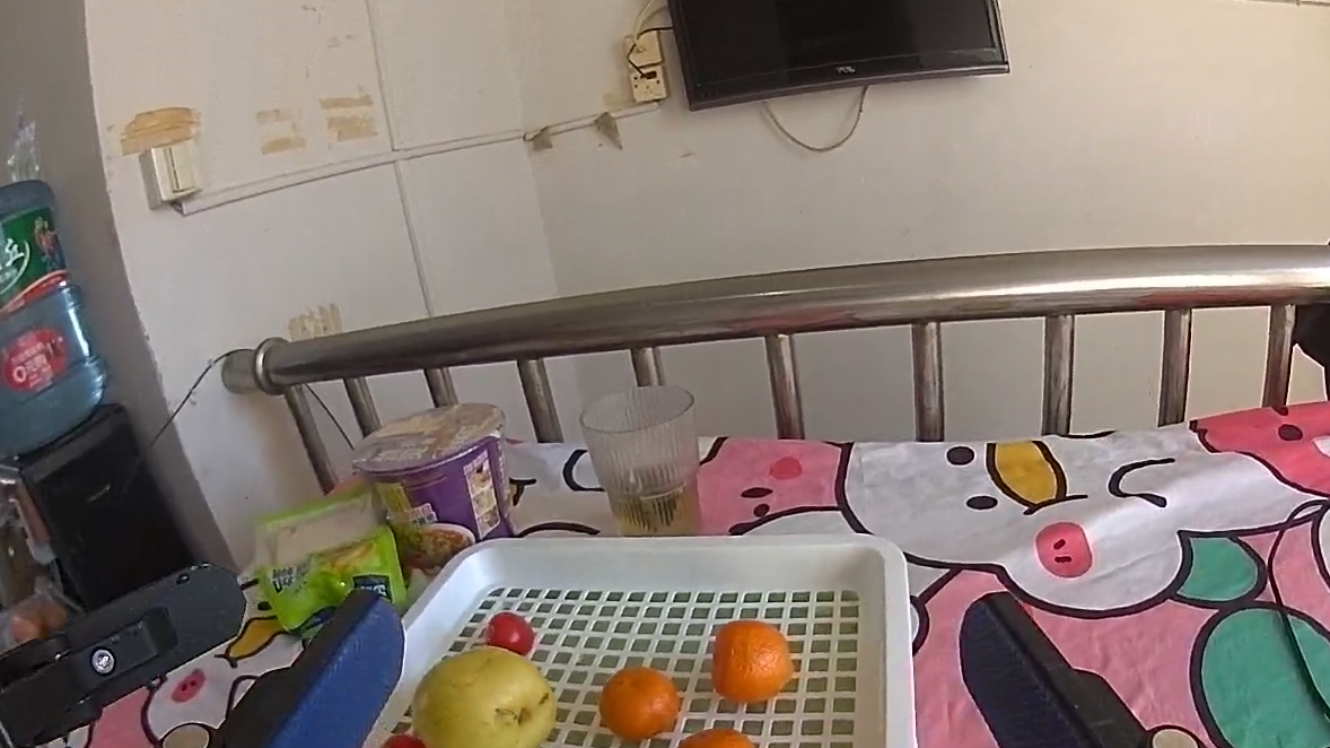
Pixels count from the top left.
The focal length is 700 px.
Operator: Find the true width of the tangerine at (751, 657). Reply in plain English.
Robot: 4.1 cm wide.
